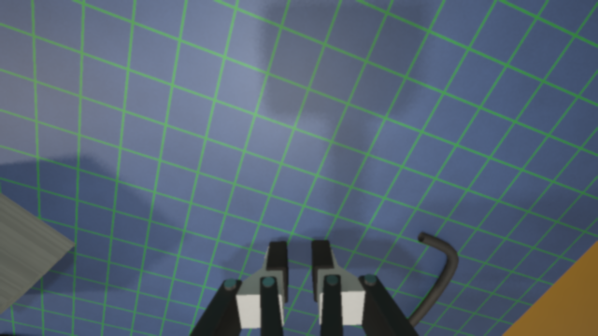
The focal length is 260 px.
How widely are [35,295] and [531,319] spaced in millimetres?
1896

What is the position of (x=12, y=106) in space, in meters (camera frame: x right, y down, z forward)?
(-0.116, -0.025, 0.106)

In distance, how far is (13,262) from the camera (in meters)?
0.111

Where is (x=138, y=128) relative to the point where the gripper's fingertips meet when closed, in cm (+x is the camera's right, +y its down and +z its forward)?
(-6.8, -6.2, -2.3)

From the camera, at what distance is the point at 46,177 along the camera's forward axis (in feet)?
0.391

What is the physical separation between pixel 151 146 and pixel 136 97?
0.021 m

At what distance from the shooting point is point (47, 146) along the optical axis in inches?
4.46

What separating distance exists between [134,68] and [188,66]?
0.021m

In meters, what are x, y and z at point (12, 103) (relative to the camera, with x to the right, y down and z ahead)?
(-0.116, -0.026, 0.106)

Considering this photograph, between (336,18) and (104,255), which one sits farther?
(104,255)

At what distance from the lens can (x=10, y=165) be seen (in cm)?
11.7

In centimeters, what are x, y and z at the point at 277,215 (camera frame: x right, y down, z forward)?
(-1.0, 2.3, 12.6)

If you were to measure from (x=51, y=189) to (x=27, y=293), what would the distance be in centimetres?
7.7

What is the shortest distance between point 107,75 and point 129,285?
0.111 metres

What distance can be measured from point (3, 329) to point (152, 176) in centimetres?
15.4

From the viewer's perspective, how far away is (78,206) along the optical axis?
125 mm

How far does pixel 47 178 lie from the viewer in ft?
0.391

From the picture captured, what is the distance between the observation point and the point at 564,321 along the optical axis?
1.327 metres

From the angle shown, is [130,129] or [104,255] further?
[104,255]

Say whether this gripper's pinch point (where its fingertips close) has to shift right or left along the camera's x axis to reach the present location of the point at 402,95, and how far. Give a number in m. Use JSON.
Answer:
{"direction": "right", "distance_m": 0.041}

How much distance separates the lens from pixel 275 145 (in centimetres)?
11.3

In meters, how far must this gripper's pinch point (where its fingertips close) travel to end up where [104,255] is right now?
0.102

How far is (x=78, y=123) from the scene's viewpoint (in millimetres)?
109
